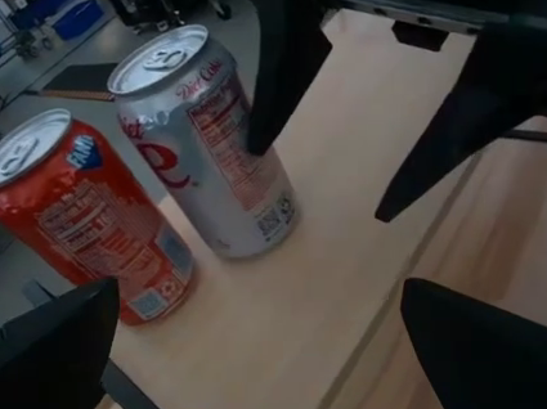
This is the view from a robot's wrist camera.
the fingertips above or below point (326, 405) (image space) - above
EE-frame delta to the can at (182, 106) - left: 3.1 centimeters / up: 4.2 centimeters / forward: 10.0 centimeters
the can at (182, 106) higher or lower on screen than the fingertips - higher
